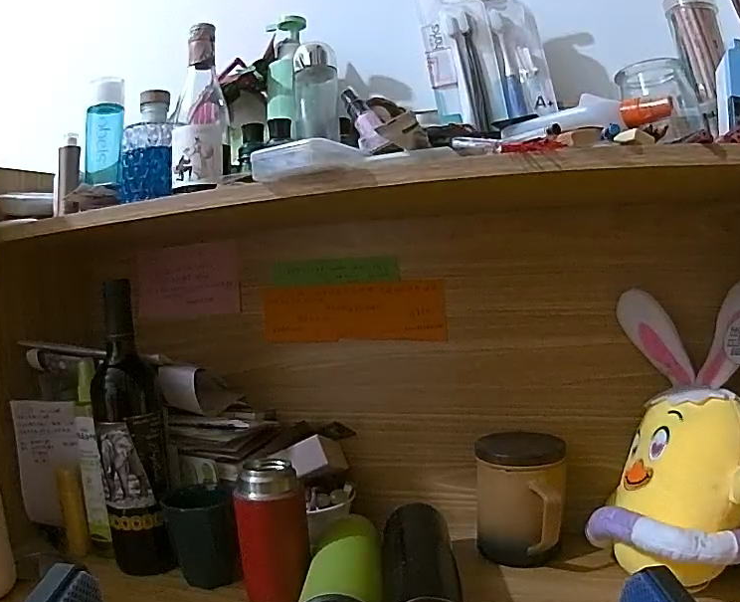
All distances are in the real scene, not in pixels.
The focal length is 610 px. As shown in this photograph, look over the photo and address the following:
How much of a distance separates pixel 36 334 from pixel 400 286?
437 millimetres

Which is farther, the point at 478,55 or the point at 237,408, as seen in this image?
the point at 237,408

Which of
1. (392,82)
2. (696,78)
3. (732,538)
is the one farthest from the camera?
(392,82)

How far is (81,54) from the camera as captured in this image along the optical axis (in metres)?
0.795

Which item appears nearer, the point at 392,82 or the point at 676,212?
the point at 676,212

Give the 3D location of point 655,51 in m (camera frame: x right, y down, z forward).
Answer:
(0.309, -0.285, 0.585)

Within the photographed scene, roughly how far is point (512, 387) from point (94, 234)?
46.2 cm

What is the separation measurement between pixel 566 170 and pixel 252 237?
0.412 m

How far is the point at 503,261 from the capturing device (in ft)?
2.053

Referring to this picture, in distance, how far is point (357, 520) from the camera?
21.41 inches

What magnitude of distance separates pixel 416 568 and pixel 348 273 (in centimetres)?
33.9

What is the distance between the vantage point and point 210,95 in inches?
20.88

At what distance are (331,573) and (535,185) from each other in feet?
1.105

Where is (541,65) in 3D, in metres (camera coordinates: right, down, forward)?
(0.170, -0.241, 0.570)

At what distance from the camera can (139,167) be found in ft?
1.758

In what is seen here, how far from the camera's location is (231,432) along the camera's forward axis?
23.75 inches

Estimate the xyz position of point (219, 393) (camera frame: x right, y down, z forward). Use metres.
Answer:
(-0.177, 0.106, 0.701)

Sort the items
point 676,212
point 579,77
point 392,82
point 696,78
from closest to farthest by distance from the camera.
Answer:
1. point 696,78
2. point 676,212
3. point 579,77
4. point 392,82

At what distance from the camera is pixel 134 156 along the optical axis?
537 mm

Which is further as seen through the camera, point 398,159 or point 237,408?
point 237,408

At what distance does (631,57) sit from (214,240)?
52.1cm

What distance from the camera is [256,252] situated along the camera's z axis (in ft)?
2.323

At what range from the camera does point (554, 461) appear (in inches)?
21.23
